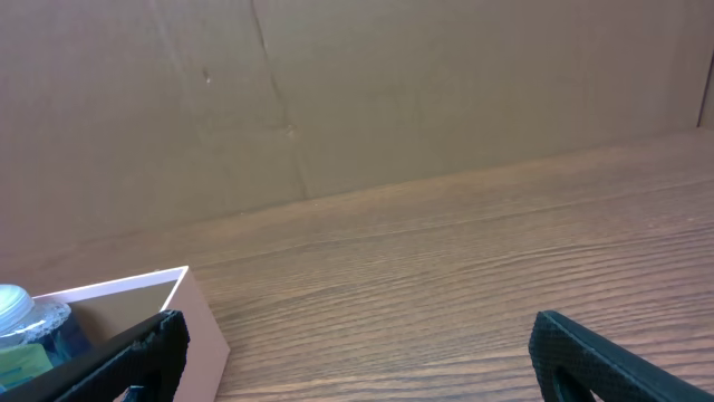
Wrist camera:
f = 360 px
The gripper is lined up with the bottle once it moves 24.3 centimeters to the left and 14.4 centimeters down.
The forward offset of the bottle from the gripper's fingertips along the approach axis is 13.5 centimeters.
